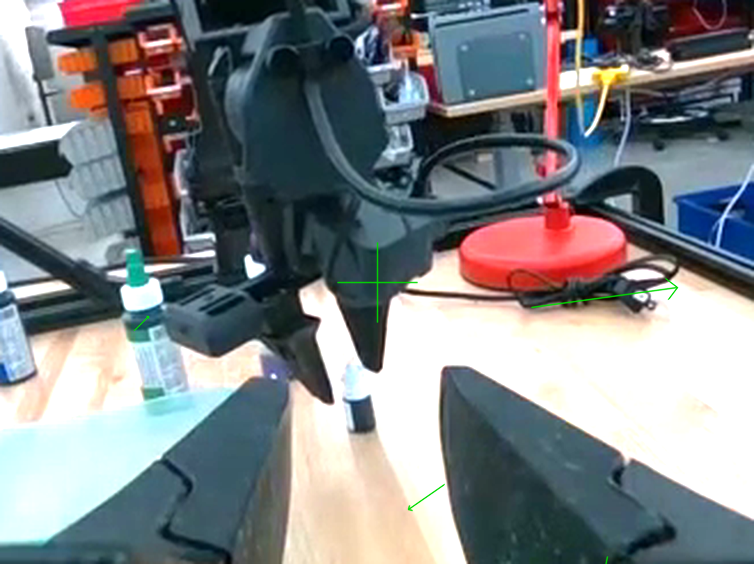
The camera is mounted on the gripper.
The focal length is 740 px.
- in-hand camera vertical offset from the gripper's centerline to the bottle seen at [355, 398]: Down: 18.0 centimetres.
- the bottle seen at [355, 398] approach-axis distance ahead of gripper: 30.4 centimetres.
